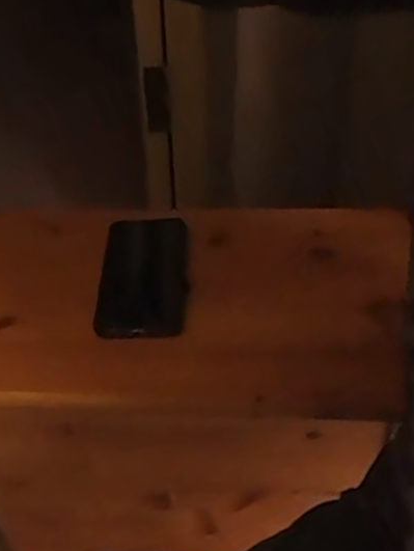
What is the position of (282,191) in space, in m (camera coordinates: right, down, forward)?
(0.099, -0.108, 0.966)

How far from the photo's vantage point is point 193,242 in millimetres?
681

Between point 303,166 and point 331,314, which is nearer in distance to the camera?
point 331,314

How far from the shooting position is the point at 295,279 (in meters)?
0.639

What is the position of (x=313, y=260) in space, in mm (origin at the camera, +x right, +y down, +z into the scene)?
(97, -11, 660)

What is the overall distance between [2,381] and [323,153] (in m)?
0.561

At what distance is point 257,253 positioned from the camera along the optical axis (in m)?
0.672

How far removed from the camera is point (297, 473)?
68.0 centimetres

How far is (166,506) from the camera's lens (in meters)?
0.730

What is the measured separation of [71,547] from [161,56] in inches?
27.73

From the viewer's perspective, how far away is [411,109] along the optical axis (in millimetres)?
914

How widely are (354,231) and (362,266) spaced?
0.057 metres

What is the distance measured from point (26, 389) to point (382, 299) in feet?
0.986

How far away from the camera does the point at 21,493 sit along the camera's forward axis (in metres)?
0.724

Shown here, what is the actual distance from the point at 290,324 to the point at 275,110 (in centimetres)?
37.3

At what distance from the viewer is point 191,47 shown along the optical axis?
0.962m

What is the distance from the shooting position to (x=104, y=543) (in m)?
0.768

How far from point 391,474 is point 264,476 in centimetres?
29.6

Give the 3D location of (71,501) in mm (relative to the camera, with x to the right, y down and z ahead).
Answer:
(-148, 247, 730)
